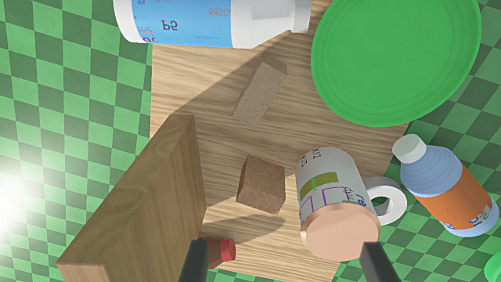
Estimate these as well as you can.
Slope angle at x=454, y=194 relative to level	8 degrees
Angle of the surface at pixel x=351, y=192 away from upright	0 degrees
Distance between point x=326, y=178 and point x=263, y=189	2.7 inches
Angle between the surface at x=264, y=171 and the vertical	0 degrees
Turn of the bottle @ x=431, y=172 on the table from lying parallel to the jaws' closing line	44 degrees
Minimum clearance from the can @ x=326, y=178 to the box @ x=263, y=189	0.5 inches
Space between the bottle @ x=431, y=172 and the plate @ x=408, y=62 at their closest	0.5 inches
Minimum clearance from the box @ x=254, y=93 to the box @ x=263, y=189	2.2 inches
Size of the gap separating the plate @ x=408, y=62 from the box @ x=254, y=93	0.9 inches
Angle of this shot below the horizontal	61 degrees
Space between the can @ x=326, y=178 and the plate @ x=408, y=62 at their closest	1.5 inches
